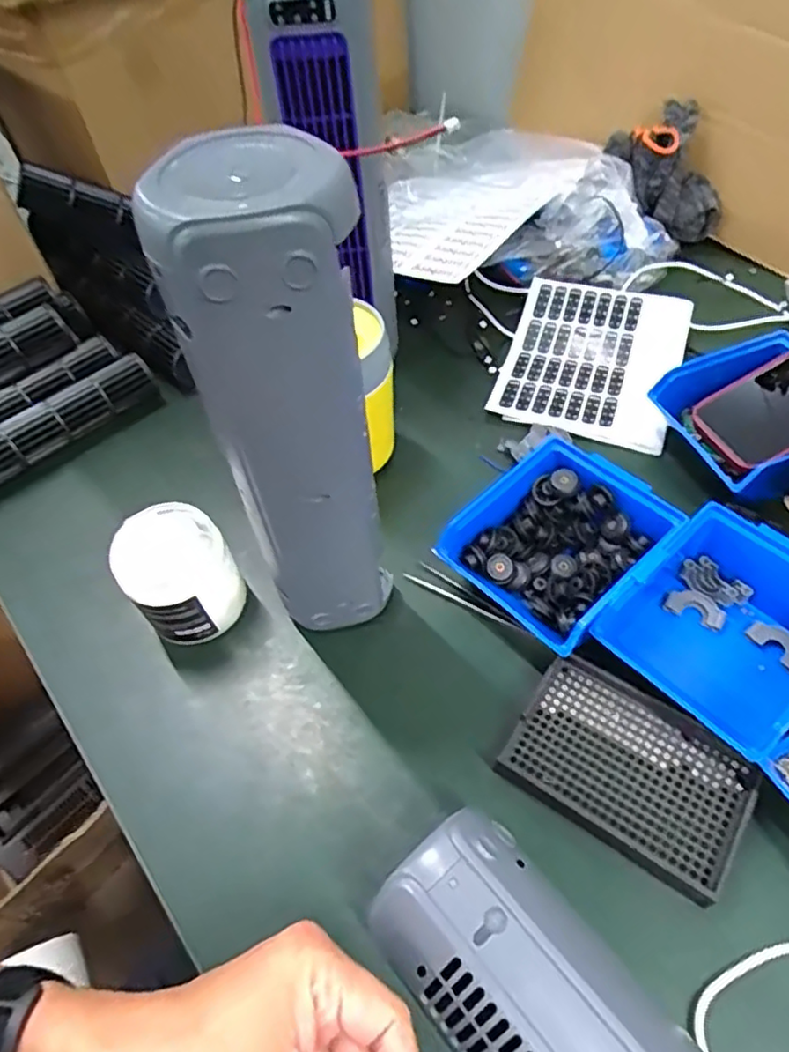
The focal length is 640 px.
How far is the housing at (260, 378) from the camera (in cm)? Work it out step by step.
Edge pixels: (210, 131), (372, 621)
Actual size ≈ 29.7 cm
Size in the image = sqrt((372 - 210)^2 + (621 - 131)^2) = 516 px
Depth = focal length * actual size / size in the image = 640 * 29.7 / 516 = 36.8 cm
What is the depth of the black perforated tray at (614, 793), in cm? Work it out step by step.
Edge pixels: (529, 702), (740, 842)
Actual size ≈ 15.5 cm
Size in the image = sqrt((740 - 529)^2 + (842 - 702)^2) = 253 px
Depth = focal length * actual size / size in the image = 640 * 15.5 / 253 = 39.2 cm
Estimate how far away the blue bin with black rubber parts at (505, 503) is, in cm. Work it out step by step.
Edge pixels: (616, 465), (496, 603)
Actual size ≈ 13.2 cm
Size in the image = sqrt((616 - 496)^2 + (603 - 465)^2) = 183 px
Depth = focal length * actual size / size in the image = 640 * 13.2 / 183 = 46.2 cm
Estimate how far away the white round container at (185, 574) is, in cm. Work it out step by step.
Edge pixels: (144, 509), (210, 641)
Actual size ≈ 10.6 cm
Size in the image = sqrt((210 - 144)^2 + (641 - 509)^2) = 148 px
Depth = focal length * actual size / size in the image = 640 * 10.6 / 148 = 45.8 cm
